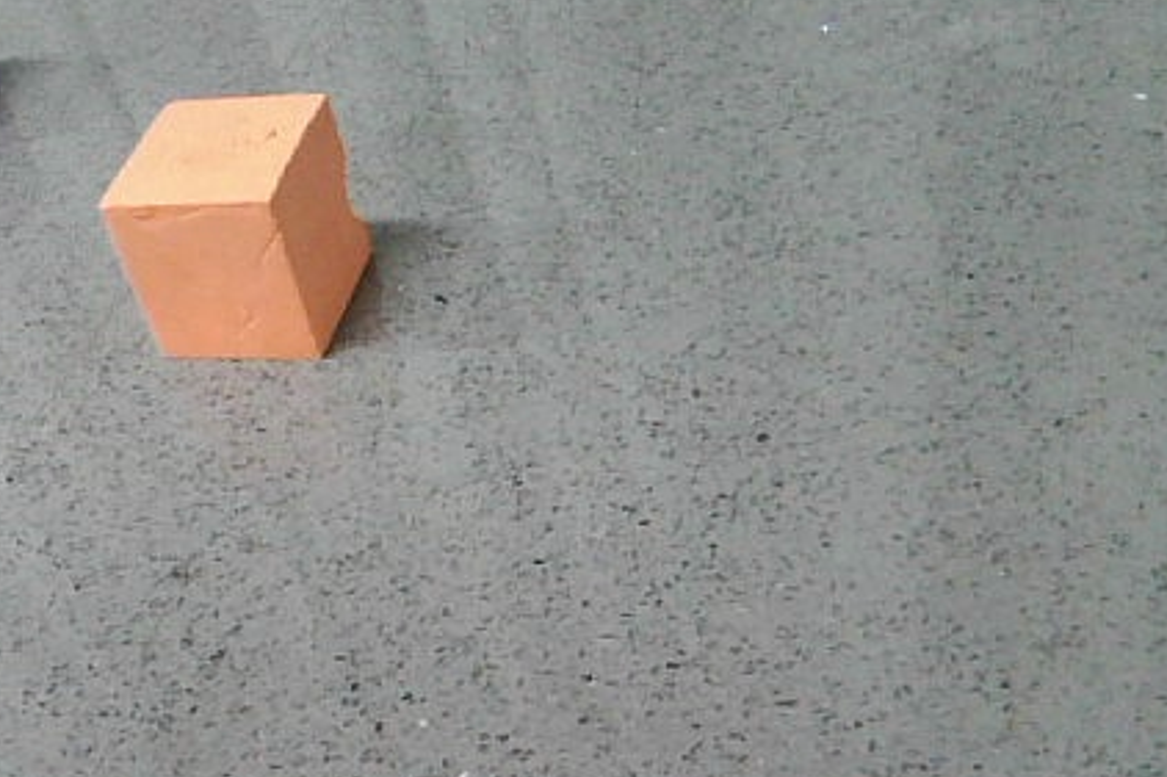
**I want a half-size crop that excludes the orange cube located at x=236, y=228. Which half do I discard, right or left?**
left

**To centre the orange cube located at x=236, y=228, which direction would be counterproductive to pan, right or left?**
right

